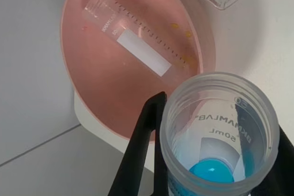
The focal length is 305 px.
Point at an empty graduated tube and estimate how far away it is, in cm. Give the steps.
Pixel: (133, 36)
Edges: (129, 51), (149, 27)
Apparent size = √((149 − 129)² + (51 − 27)²) = 31 px
Real size ≈ 2.9 cm
Depth = focal length × real size ÷ apparent size = 305 × 2.9 ÷ 31 = 28.5 cm
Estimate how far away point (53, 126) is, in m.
0.415
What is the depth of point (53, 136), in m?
0.423
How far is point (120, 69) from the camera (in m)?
0.319
